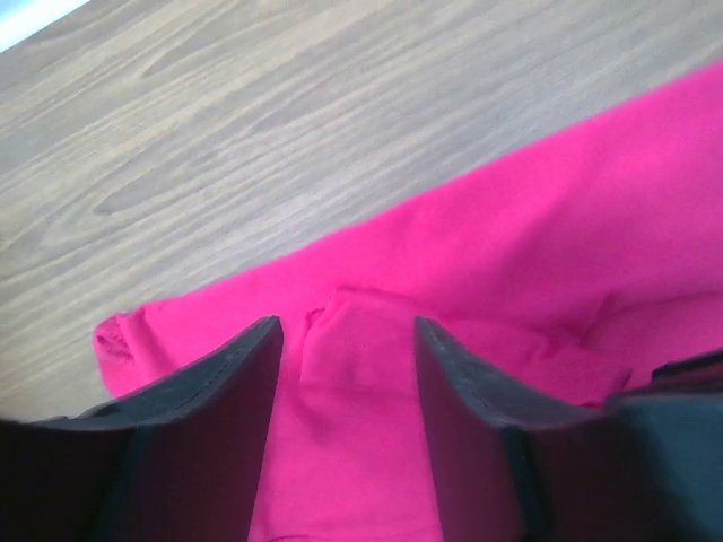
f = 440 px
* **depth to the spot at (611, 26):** 9 in.
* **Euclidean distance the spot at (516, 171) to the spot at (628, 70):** 3 in.
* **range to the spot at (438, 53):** 10 in.
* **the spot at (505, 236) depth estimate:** 9 in.
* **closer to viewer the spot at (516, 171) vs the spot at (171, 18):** The spot at (516, 171).
